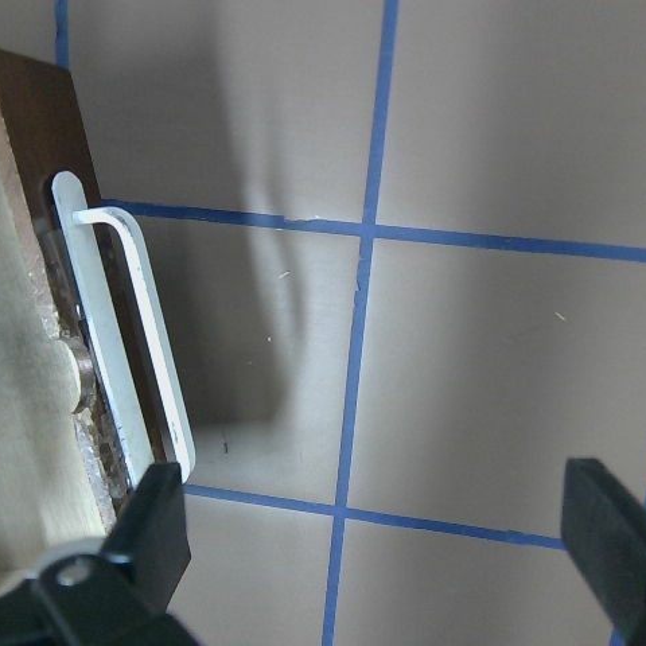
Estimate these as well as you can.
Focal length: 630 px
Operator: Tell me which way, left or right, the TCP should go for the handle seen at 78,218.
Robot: Left
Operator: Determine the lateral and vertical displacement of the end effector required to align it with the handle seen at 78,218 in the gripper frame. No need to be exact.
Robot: 0.14 m to the left, then 0.06 m up
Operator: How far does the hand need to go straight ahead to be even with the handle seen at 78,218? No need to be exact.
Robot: 0.18 m
